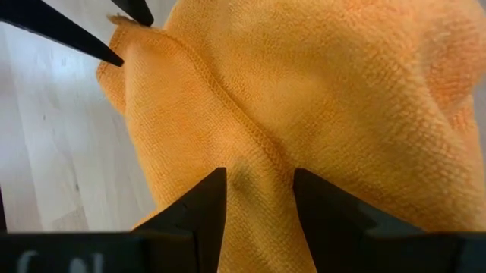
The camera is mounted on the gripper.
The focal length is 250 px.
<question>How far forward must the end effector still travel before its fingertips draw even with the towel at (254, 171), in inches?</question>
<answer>0.3</answer>
